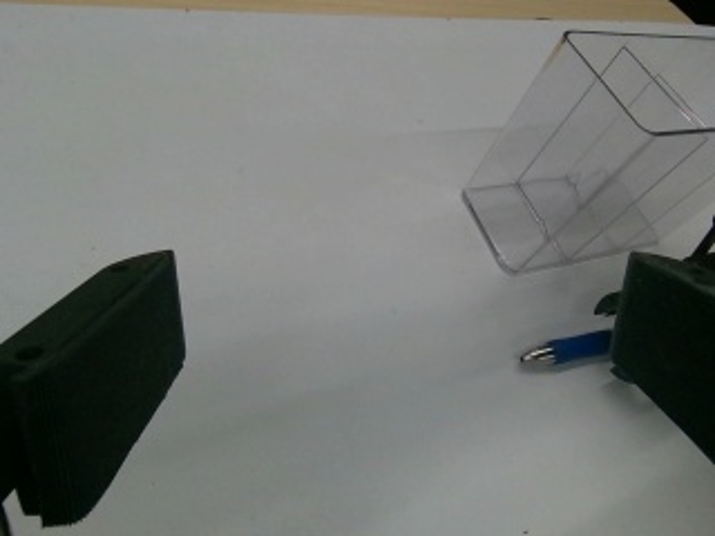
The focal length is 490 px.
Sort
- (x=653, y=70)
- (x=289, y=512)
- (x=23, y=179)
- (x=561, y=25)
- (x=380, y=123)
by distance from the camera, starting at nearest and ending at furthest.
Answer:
(x=289, y=512) → (x=23, y=179) → (x=653, y=70) → (x=380, y=123) → (x=561, y=25)

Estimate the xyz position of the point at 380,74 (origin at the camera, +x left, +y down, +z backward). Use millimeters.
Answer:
(-16, -128, -321)

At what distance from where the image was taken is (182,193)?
23.2cm

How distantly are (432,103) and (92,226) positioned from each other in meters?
0.215

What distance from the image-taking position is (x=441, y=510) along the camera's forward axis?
0.604 feet

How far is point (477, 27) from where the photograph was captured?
38.7 cm

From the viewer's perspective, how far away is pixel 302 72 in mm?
302

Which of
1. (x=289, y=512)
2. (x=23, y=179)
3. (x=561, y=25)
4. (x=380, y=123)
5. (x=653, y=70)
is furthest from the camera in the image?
(x=561, y=25)

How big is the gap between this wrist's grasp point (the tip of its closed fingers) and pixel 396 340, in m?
0.111

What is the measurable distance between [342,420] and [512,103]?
0.259m

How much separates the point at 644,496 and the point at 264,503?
16.3cm

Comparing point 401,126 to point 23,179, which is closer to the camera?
point 23,179

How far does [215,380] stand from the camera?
0.189 m

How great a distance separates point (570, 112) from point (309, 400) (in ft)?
0.530

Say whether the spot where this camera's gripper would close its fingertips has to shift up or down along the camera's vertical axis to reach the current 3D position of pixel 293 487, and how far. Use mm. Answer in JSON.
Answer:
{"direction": "down", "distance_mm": 78}

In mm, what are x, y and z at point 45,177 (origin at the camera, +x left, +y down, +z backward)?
(139, -40, -218)

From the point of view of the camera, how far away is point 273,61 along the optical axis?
0.987 ft

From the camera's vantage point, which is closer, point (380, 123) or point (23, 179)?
point (23, 179)

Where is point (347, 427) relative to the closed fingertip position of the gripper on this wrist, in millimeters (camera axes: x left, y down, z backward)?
(16, 61, -81)

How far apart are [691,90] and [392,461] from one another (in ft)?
0.807

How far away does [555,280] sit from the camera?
0.860 ft

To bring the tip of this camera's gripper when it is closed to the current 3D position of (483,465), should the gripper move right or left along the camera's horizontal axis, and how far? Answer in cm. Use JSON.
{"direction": "right", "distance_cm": 4.0}

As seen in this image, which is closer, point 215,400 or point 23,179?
point 215,400

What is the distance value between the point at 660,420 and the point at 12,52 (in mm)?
375

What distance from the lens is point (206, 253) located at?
0.714 ft

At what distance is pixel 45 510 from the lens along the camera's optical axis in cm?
6.4

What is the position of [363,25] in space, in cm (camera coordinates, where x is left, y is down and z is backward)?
(-0.4, -17.4, -34.7)
